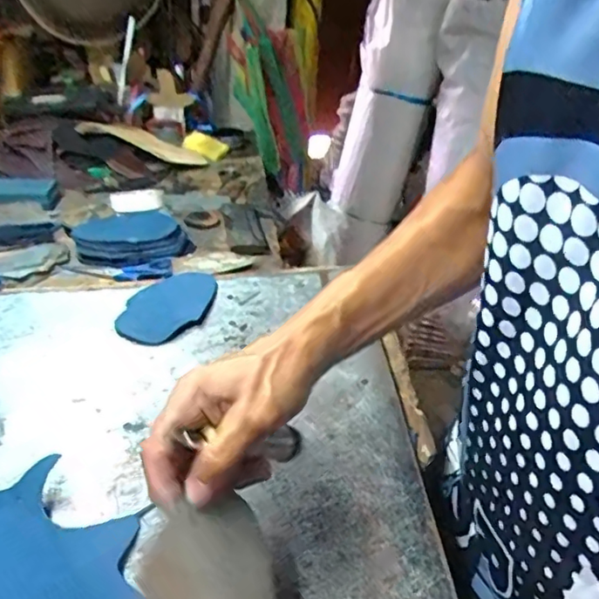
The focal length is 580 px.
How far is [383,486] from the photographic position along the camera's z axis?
459 millimetres

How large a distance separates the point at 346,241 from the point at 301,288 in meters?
1.54

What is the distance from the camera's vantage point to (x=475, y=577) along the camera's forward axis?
1.457ft

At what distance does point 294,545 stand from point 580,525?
0.713 ft

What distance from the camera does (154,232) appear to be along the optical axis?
0.84 metres

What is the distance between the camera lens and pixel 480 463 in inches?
14.47

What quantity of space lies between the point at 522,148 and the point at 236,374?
19.8 centimetres

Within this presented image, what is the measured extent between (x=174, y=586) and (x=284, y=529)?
0.485ft

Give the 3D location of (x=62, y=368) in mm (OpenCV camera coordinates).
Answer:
(-241, 71, 590)

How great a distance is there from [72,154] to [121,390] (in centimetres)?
70.9

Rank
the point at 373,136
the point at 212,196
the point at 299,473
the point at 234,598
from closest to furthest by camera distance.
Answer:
the point at 234,598 < the point at 299,473 < the point at 212,196 < the point at 373,136

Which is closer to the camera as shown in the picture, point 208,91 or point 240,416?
point 240,416

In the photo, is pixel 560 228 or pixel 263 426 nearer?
pixel 560 228

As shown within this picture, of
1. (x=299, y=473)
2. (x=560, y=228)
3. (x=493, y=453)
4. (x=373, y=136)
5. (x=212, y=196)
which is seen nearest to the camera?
(x=560, y=228)

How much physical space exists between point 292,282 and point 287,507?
32.1 centimetres

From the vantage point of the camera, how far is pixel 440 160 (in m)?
2.05

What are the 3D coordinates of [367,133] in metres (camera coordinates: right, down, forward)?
(0.266, -0.641, 2.290)

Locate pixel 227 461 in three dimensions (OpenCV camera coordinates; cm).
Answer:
(-4.2, 9.4, 32.8)

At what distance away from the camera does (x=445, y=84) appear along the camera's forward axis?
79.41 inches

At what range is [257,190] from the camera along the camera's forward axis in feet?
3.58

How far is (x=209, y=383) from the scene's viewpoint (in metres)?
0.34

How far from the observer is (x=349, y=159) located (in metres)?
2.36

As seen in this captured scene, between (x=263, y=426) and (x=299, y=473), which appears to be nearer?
(x=263, y=426)
